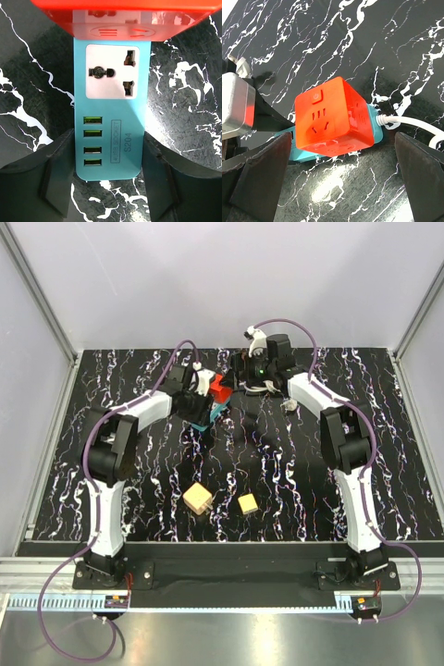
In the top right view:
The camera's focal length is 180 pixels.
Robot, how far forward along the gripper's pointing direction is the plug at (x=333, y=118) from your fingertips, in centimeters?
1.8 centimeters
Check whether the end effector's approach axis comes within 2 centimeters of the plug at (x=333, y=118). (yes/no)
Yes
